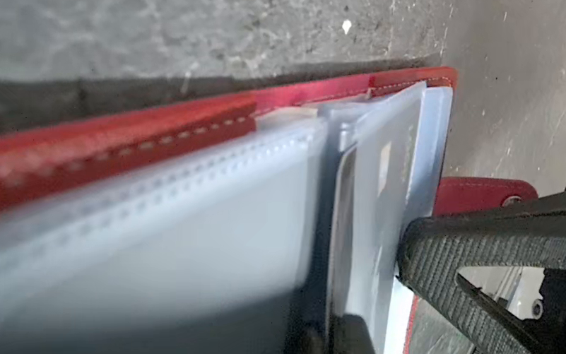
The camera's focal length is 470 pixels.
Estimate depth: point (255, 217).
Relative to the camera, point (255, 217) sits at a depth of 7.3cm.
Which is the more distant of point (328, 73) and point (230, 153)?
Ranking point (328, 73) and point (230, 153) by depth, the farther comes out as point (328, 73).
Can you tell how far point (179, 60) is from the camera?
From where the picture was taken, point (179, 60) is about 6.5cm away.
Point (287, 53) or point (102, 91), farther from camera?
Of the two, point (287, 53) and point (102, 91), the farther is point (287, 53).
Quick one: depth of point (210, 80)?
The distance between the lens and point (210, 80) is 7.1cm.
